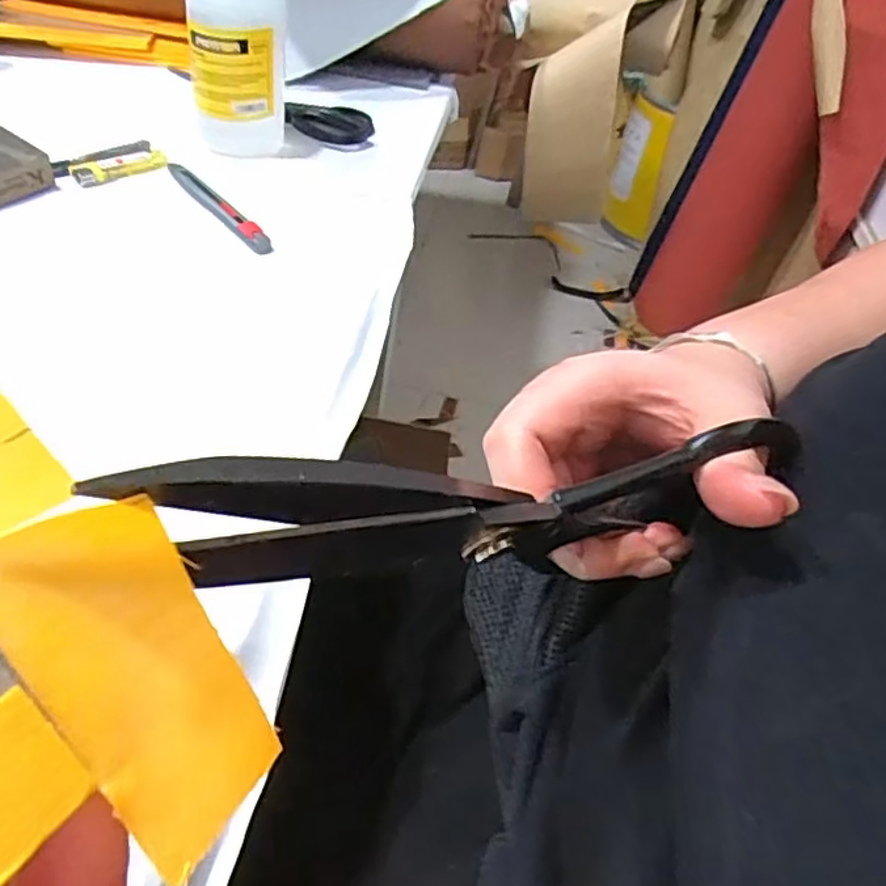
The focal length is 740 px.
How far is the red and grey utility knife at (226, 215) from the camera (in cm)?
56.1
